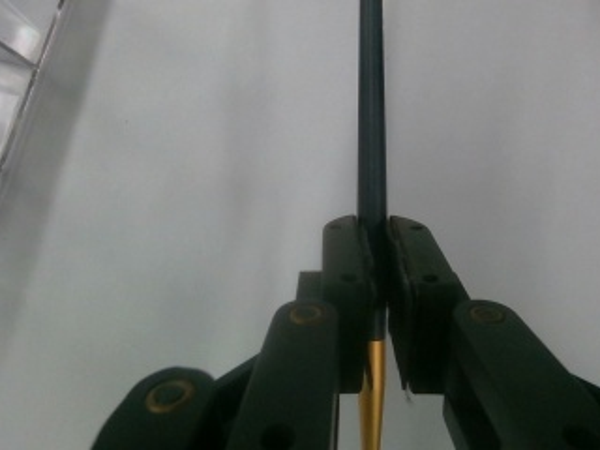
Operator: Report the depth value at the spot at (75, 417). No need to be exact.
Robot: 159 millimetres
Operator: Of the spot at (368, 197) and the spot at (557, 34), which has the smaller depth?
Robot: The spot at (368, 197)
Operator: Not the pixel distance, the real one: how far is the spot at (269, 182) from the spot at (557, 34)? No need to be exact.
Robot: 144 millimetres
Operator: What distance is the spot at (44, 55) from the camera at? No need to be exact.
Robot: 166 millimetres
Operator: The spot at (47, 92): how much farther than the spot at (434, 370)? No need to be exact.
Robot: 92 millimetres
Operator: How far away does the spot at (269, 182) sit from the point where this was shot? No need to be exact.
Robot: 165 millimetres
